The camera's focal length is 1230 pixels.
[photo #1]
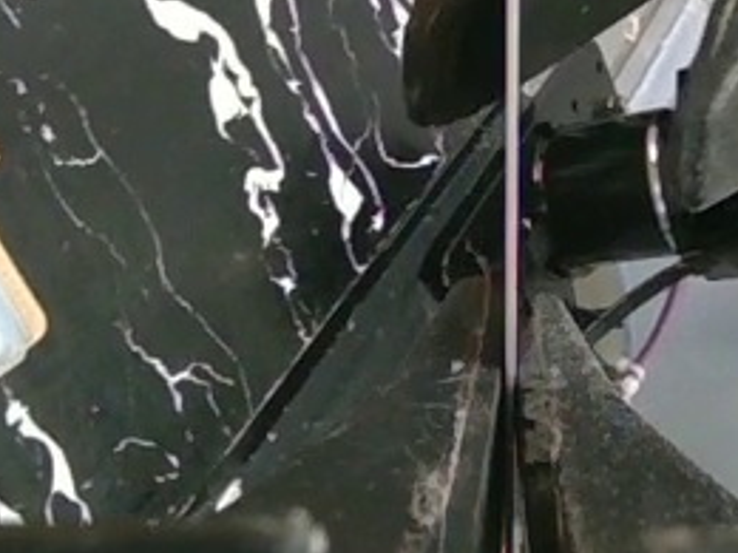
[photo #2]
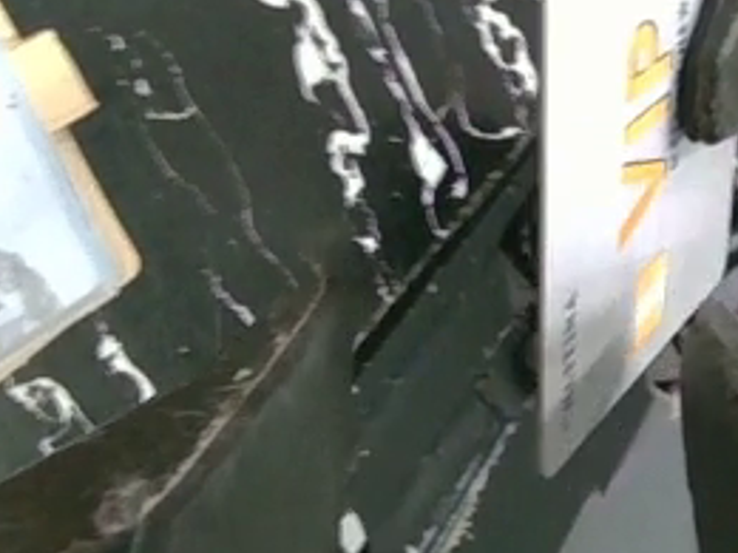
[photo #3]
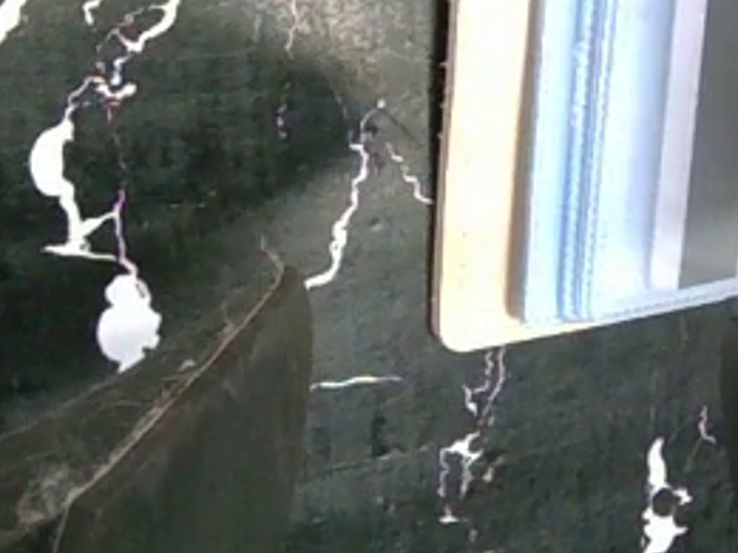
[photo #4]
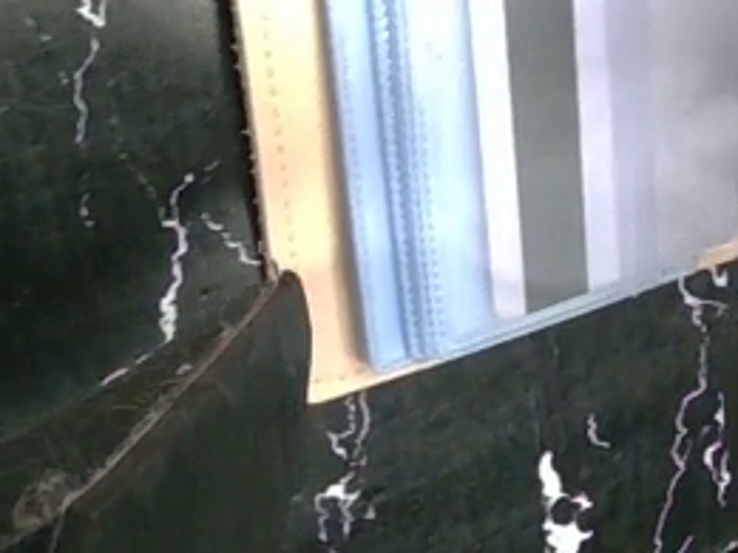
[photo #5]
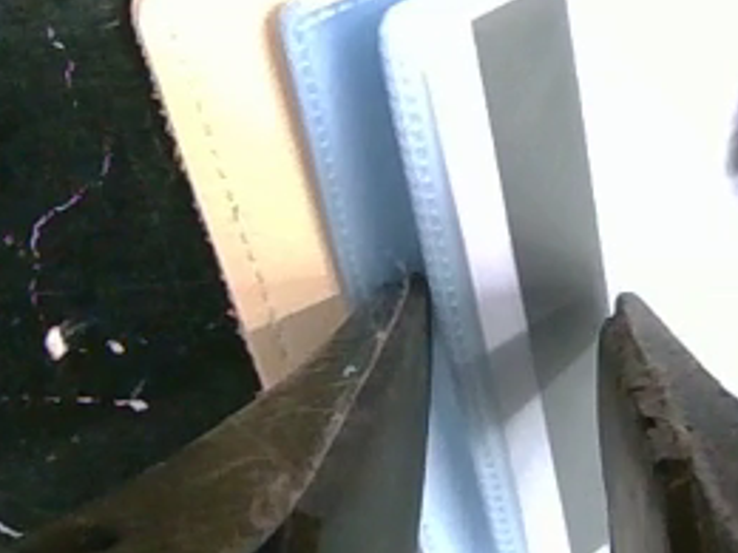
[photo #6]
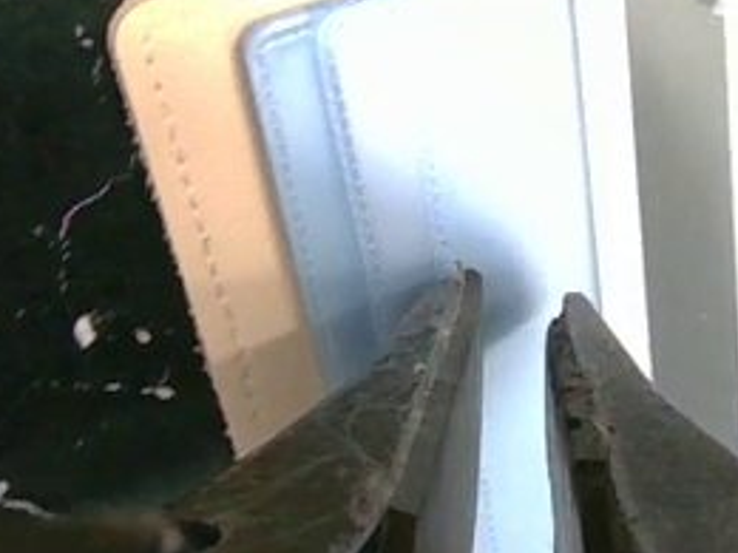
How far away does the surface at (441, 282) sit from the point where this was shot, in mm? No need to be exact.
I'd estimate 152 mm.
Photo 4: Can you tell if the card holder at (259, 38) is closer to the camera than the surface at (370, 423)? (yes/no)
yes
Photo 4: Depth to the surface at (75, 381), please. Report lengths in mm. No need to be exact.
The depth is 190 mm.
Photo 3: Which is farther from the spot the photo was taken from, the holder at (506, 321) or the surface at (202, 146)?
the holder at (506, 321)
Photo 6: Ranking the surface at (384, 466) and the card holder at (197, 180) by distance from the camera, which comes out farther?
The card holder at (197, 180), it's more distant.
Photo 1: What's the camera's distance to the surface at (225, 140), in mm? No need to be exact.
I'd estimate 374 mm.
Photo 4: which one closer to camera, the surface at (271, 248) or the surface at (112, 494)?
The surface at (112, 494) sits closer.
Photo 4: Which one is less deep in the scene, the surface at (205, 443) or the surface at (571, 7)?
The surface at (205, 443) is closer.
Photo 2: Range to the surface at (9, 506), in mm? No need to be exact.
The camera is 86 mm from the surface at (9, 506).
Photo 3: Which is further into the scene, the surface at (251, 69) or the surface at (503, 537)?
The surface at (503, 537), it's more distant.
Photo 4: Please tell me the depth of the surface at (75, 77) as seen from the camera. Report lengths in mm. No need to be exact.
The camera is 174 mm from the surface at (75, 77).
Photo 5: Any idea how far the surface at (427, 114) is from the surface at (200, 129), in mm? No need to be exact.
Straight line: 25 mm.
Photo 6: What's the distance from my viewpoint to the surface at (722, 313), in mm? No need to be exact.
The surface at (722, 313) sits about 164 mm away.
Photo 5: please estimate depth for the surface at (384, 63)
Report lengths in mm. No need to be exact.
122 mm, roughly.
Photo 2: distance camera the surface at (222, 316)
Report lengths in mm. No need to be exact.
Around 348 mm.
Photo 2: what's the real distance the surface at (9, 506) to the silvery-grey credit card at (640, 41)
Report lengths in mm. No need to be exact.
81 mm
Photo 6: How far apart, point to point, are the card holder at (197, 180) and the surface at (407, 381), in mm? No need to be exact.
roughly 42 mm
